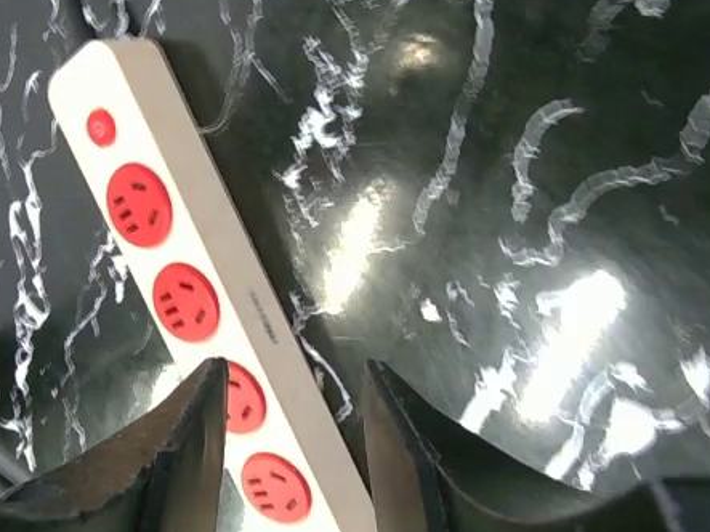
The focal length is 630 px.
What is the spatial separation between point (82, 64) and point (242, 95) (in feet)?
0.217

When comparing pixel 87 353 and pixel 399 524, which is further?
pixel 87 353

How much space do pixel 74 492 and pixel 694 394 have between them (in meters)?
0.203

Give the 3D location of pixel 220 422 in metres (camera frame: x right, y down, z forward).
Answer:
(-0.028, 0.033, 0.129)

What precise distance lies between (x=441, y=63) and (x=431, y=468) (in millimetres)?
166

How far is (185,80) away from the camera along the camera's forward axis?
265 millimetres

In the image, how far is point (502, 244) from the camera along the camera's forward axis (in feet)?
0.740

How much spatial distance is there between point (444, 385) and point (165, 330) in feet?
0.400

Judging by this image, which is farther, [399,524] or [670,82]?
[670,82]

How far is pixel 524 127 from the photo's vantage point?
0.212 m

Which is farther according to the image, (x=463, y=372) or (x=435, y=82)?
(x=463, y=372)

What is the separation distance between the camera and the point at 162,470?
8.0cm

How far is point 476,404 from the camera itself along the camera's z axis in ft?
0.814

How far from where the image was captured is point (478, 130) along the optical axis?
0.716ft

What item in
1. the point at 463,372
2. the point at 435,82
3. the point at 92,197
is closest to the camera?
the point at 435,82

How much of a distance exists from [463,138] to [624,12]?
59mm

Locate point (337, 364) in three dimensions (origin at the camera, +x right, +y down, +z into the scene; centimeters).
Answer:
(-0.8, 4.3, 27.2)

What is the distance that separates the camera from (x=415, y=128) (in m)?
0.227

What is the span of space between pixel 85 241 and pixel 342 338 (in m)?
0.153

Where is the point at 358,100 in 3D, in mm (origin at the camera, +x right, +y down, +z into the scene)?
(1, -61, 234)

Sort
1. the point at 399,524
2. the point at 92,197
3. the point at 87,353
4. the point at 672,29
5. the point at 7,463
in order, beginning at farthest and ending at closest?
1. the point at 7,463
2. the point at 87,353
3. the point at 92,197
4. the point at 672,29
5. the point at 399,524

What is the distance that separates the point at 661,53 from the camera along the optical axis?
0.190 m

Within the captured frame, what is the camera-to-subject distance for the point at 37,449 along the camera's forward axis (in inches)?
15.84
